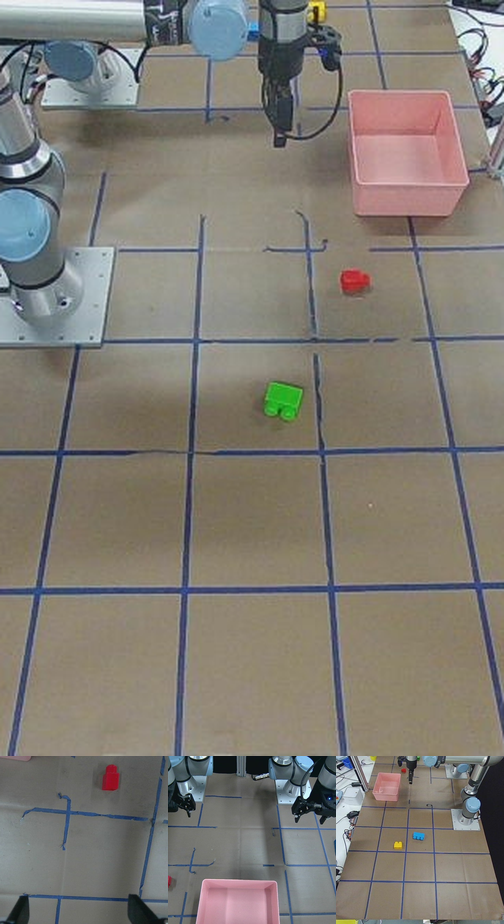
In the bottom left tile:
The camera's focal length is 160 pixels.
Query: Given the wrist camera frame, should the end effector be moved up or down to point directly at the red brick at 111,777?
Result: Up.
Query: Does reaching the red brick at 111,777 mean moving the hand left or right?
Result: Right.
